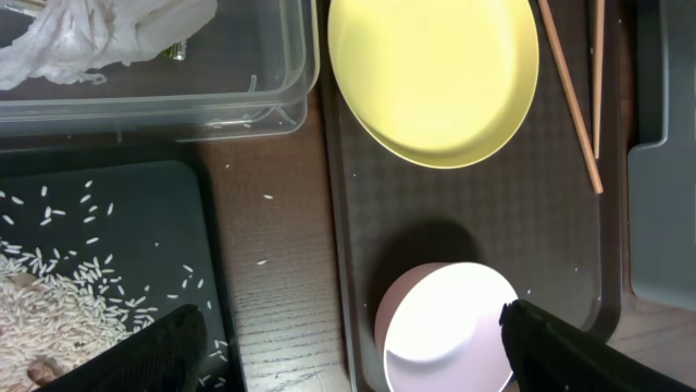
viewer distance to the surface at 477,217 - 31.3 cm
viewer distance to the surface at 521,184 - 32.7 cm
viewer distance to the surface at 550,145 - 33.6 cm
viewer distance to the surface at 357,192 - 27.4 cm
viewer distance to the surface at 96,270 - 21.8 cm
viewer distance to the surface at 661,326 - 40.8 cm
